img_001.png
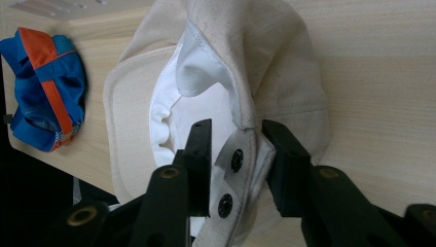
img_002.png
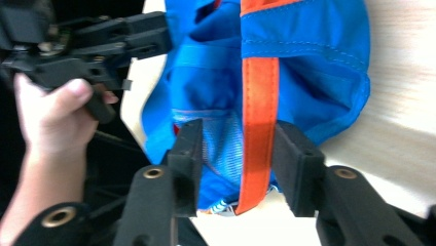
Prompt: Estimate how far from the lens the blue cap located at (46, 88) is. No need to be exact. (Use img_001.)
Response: 29 cm from the camera.

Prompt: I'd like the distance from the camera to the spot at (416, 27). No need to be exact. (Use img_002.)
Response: That's 12 cm.

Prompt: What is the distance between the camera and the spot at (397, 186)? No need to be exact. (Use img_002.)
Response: Roughly 12 cm.

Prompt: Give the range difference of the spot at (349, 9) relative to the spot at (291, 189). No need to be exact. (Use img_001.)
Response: 8 cm behind.

